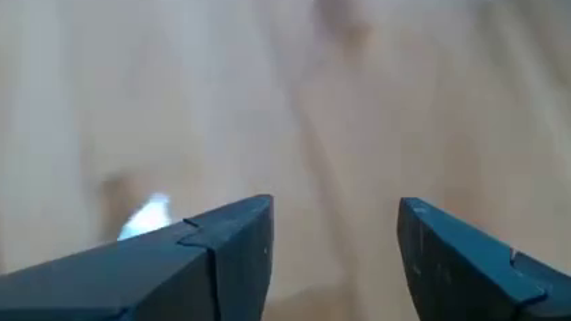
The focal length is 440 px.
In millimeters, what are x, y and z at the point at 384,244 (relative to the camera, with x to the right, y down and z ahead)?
(36, 30, 159)

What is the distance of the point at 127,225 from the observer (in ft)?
0.574

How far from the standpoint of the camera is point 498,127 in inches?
6.30

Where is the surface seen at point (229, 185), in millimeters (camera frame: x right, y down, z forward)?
(-21, 10, 172)

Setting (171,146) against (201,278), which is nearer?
(201,278)

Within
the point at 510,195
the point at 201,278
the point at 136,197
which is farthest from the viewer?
the point at 136,197

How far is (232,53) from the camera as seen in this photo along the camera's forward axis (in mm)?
182

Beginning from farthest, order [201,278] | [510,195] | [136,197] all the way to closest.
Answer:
[136,197] > [510,195] > [201,278]

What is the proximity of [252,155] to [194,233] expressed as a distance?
9.7 centimetres

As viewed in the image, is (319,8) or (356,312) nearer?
(356,312)

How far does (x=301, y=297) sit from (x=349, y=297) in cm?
1.7

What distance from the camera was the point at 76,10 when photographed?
198 millimetres

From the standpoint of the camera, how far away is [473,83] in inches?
6.47

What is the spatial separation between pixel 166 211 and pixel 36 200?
57mm

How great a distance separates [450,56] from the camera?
0.168m

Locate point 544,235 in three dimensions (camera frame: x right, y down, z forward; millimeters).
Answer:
(90, 26, 151)

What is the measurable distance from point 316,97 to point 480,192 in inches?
2.77

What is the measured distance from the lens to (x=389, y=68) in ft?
0.560

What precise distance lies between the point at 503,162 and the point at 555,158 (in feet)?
0.059

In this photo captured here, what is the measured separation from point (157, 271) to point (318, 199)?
0.380 feet

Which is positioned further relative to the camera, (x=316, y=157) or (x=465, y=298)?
(x=316, y=157)

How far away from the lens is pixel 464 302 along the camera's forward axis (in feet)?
0.240

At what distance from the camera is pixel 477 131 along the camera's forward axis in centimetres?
16.1
